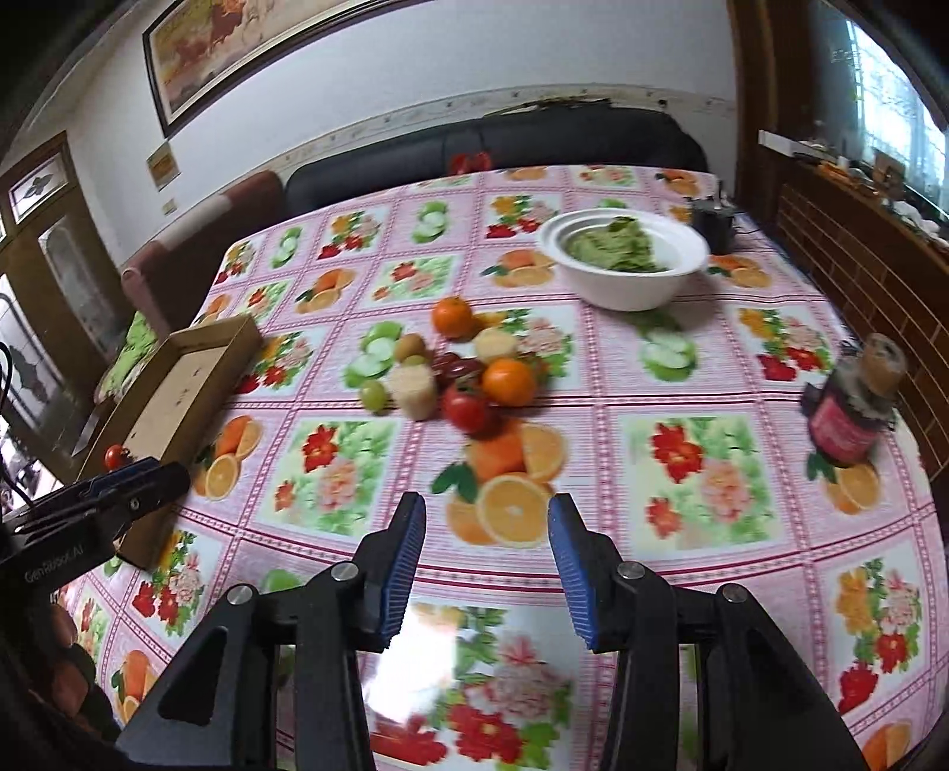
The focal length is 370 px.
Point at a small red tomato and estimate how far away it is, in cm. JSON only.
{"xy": [466, 408], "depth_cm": 22.0}
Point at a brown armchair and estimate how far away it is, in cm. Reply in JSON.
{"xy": [238, 215], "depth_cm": 123.0}
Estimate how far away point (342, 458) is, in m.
0.24
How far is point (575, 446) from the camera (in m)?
0.22
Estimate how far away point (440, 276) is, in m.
0.38
